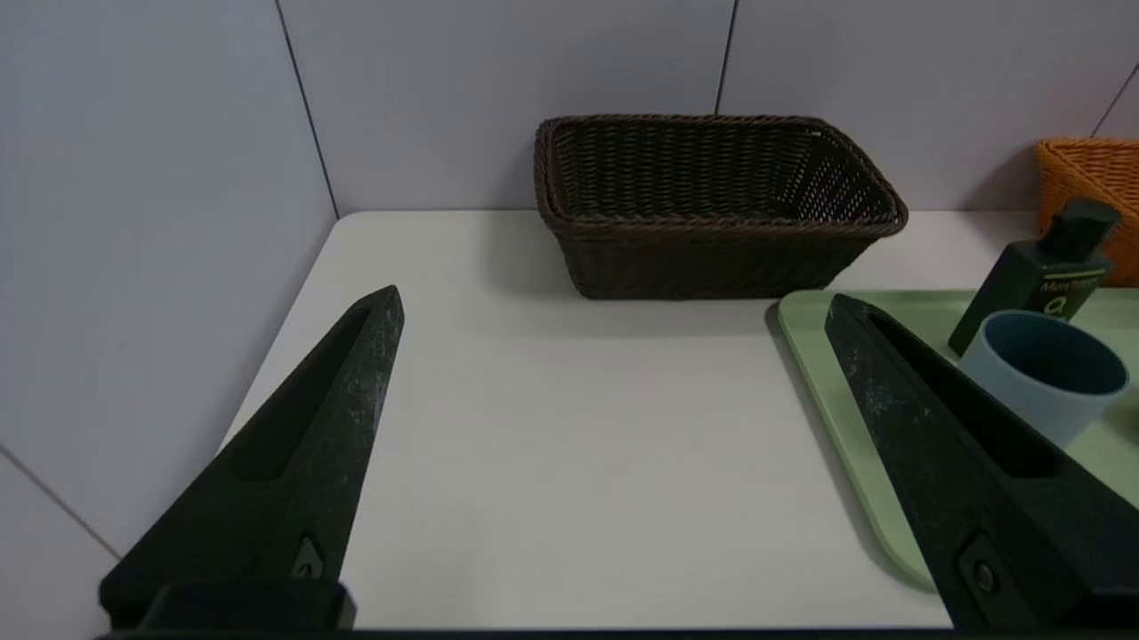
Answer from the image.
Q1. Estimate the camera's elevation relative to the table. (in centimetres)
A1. 32.7

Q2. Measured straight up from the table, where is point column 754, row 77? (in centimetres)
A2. 14.2

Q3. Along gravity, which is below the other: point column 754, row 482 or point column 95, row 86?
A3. point column 754, row 482

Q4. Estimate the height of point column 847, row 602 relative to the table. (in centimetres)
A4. 0.0

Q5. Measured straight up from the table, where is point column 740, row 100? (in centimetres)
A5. 12.0

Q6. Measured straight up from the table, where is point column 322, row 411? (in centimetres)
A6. 26.1

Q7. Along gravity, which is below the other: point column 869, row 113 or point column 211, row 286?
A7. point column 211, row 286

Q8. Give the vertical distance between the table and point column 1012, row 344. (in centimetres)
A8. 8.5

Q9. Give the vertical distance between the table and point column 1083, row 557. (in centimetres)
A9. 26.5

